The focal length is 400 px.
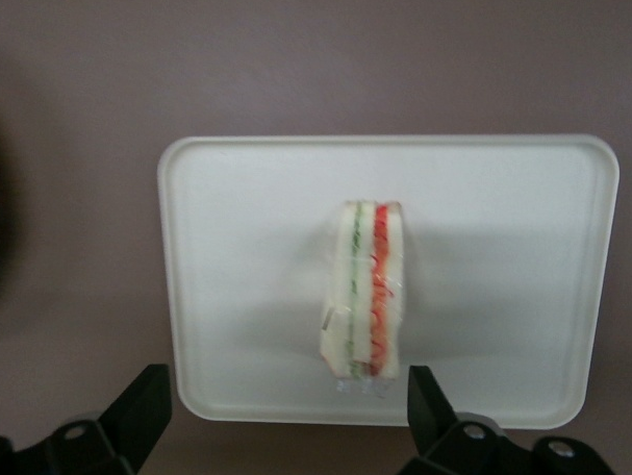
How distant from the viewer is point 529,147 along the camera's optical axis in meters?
0.33

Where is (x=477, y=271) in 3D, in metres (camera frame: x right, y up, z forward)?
(0.142, -0.030, 0.351)

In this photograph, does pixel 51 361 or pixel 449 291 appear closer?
pixel 449 291

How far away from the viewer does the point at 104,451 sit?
0.314ft

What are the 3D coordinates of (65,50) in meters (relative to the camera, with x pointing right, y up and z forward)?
(-0.208, 0.155, 0.338)

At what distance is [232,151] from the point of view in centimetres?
34.4

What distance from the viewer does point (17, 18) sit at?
1.102 ft

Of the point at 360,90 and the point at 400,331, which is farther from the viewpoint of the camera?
the point at 400,331

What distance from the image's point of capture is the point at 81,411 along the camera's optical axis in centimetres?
40.9

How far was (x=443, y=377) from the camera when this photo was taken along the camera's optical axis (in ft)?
1.22

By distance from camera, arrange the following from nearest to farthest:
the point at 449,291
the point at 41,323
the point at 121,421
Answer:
the point at 121,421 < the point at 449,291 < the point at 41,323

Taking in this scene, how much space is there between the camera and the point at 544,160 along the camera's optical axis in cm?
32.9

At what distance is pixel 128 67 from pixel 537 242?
0.38 m

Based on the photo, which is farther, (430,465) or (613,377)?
(613,377)

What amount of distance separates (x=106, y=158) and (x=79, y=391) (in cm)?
23.4

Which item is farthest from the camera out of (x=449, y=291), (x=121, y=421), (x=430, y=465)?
(x=449, y=291)

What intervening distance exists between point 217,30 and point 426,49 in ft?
0.55

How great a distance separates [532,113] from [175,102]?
294mm

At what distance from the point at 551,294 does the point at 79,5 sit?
1.525ft

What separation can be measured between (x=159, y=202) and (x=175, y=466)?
0.895ft

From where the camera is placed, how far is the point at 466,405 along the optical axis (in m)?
0.38

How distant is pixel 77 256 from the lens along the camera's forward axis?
37.5cm

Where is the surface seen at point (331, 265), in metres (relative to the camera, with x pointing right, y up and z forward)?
(0.014, -0.025, 0.359)
